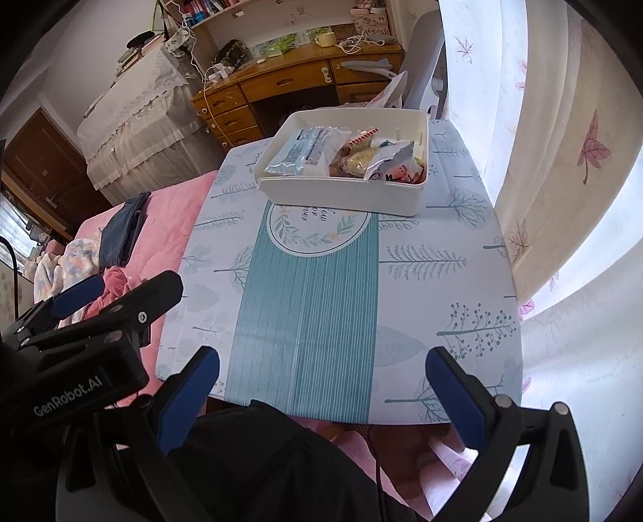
### Say the depth of the surface at (501, 372). Report lengths in cm. Answer in JSON.
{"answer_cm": 26.3}

### What's the distance from my viewpoint to the surface at (299, 242)? Report lengths in cm. Answer in JSON.
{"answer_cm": 43.6}

### Less than 60cm from the camera: is that where the surface at (451, 293) is? Answer in JSON.
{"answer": true}

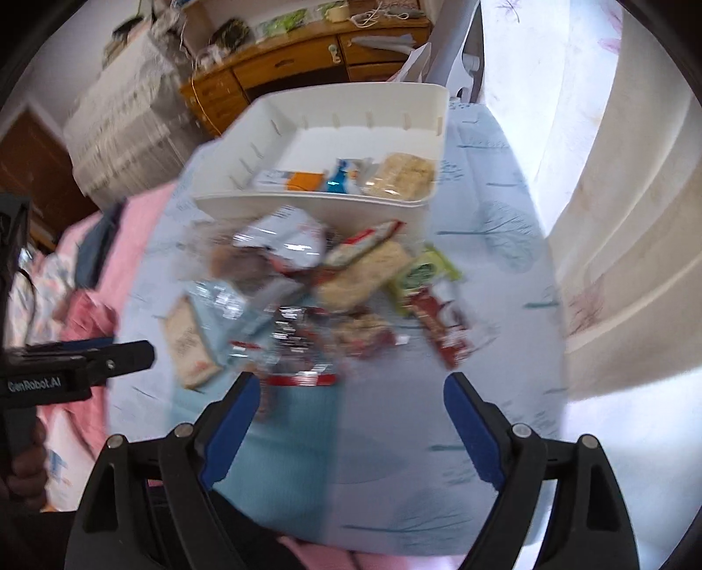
### Say the depth of the surface at (337, 259). Report lengths in cm. Answer in JSON.
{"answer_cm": 21.2}

### What's the distance from my viewpoint to the surface at (557, 378)? Report lengths in cm. Answer in JSON.
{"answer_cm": 20.3}

### Less than 10cm from the camera: is that where the surface at (444, 417) is? Answer in JSON.
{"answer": false}

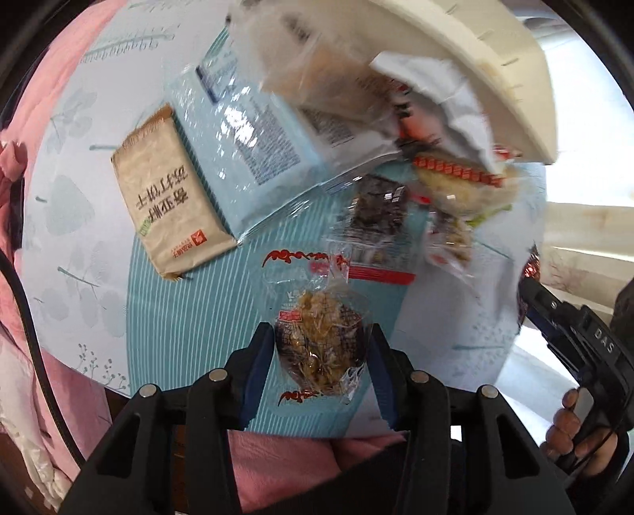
### Say the depth of the surface at (352, 107). Report lengths in cm. Answer in JSON.
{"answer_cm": 12.2}

### What's the distance from my viewpoint to the surface at (229, 127)? Report lengths in cm. Answer in JSON.
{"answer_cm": 13.1}

### Less than 5cm from the camera: is that where the surface at (311, 72) is? Answer in JSON.
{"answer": false}

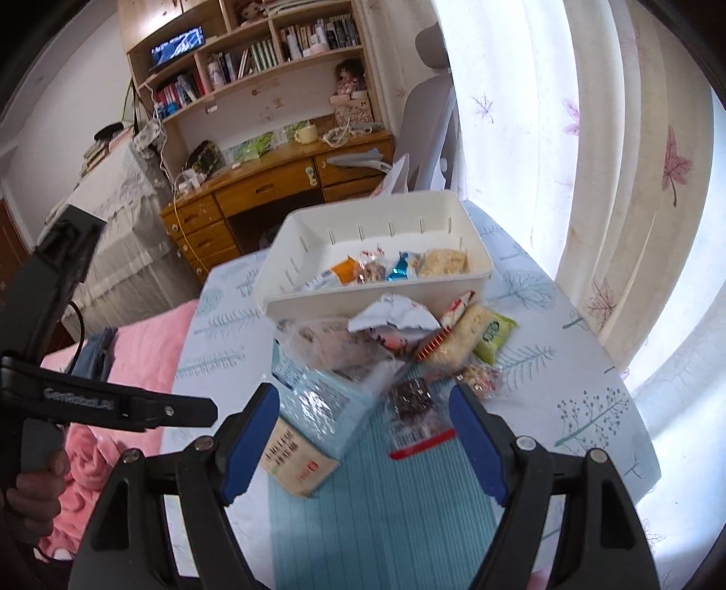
### Say the depth of the surface at (546, 353). Report lengths in cm. Answer in JSON.
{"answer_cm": 30.1}

### What's the distance from my viewpoint to the surface at (318, 346)? Report lengths in cm. Answer in JSON.
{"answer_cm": 26.2}

### Less than 58cm from the camera: is that where the surface at (501, 125) is? Answer in JSON.
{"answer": true}

